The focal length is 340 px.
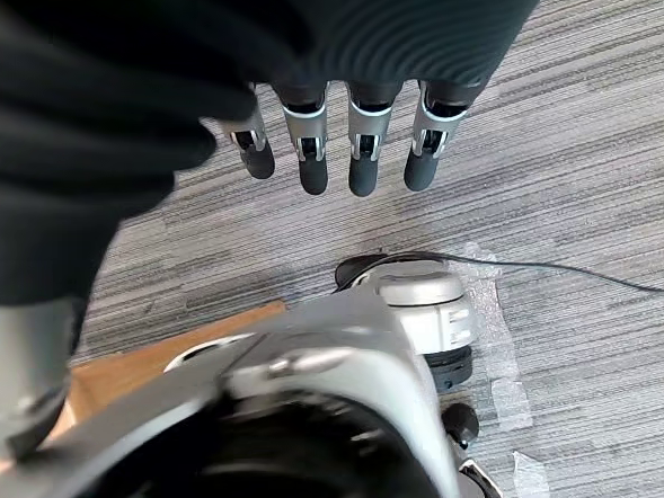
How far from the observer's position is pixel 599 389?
0.562 m

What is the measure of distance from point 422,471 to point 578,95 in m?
0.652

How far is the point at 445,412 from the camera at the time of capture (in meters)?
0.591

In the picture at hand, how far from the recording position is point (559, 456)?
57.3cm

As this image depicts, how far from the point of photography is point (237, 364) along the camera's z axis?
0.139 meters

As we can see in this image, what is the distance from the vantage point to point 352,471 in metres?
0.135

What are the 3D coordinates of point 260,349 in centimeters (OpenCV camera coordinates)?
(-3.1, 4.4, 14.8)

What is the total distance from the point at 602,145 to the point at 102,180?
2.328 feet

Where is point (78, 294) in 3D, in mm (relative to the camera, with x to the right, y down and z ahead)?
(-61, 11, 81)

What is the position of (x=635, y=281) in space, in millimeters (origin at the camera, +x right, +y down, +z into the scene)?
(495, 53, 552)

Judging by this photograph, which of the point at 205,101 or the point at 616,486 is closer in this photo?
the point at 205,101

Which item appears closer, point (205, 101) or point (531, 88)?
point (205, 101)

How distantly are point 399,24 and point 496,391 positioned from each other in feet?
2.166

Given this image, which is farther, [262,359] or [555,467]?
[555,467]

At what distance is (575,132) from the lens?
56.4 centimetres

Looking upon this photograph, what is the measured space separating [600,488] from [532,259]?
407mm

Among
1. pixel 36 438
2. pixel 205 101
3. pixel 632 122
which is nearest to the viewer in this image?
pixel 205 101

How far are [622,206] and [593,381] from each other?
0.962 feet

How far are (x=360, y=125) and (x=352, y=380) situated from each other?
0.109m

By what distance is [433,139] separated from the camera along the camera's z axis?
0.142 m

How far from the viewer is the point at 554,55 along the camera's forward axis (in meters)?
0.568

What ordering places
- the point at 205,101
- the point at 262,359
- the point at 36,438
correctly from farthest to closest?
the point at 262,359, the point at 36,438, the point at 205,101

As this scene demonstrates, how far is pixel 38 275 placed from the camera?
7.1 cm
